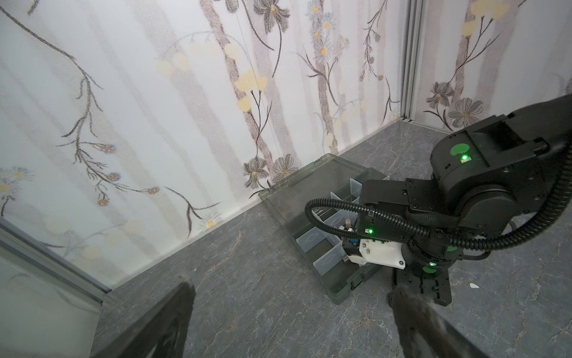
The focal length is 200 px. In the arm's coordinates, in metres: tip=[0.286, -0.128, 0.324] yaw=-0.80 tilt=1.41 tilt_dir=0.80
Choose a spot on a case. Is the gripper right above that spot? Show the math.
Case: at (340, 288)
Spot straight below the gripper: below the image
Offset right in the image ≈ 0.032 m
Offset up in the image ≈ 0.145 m
Image right, in the arm's axes = (cos(yaw), sin(yaw)) = (cos(-0.80), sin(-0.80)) = (0.697, -0.717)
Image up, in the arm's axes = (-sin(yaw), cos(yaw)) = (0.717, 0.697)
Move = offset right × image right + offset up × image up = 0.032 × (0.697, -0.717) + 0.145 × (0.717, 0.697) = (0.126, 0.078) m
Goal = tip + move = (0.286, -0.128) + (0.126, 0.078) = (0.412, -0.050) m
Distance to move = √(0.126² + 0.078²) = 0.148 m
Lined up (within 0.02 m)? 0.148 ≥ 0.02, so no
